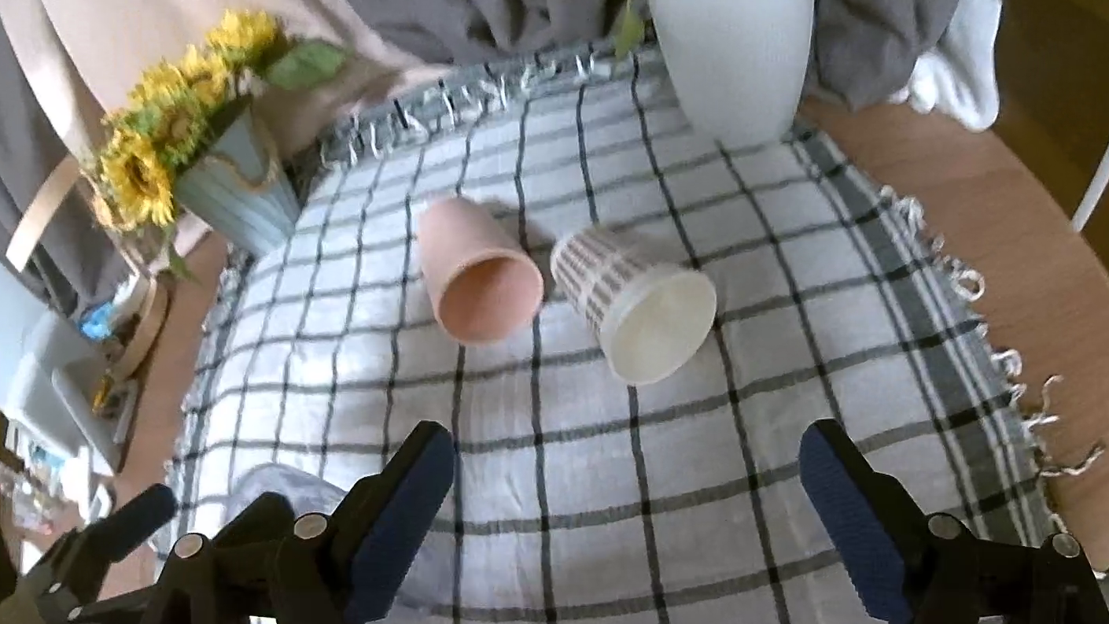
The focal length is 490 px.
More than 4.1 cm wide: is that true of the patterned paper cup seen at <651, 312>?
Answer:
yes
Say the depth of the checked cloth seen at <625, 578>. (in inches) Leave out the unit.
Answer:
8.8
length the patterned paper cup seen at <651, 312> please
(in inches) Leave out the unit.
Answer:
3.9
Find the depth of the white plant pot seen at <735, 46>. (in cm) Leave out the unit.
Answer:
32.9
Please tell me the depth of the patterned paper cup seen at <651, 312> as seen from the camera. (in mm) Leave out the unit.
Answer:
262
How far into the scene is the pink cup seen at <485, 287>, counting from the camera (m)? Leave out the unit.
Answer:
0.335
